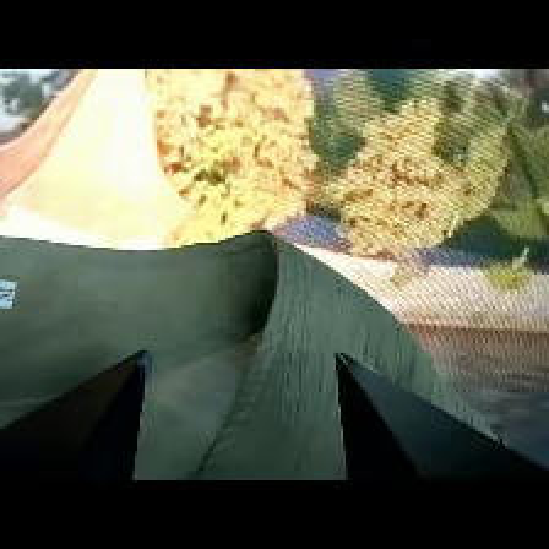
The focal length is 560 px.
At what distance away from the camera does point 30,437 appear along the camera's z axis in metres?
0.080

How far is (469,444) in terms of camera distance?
80 mm

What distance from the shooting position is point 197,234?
214mm

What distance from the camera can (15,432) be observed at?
8.1 cm
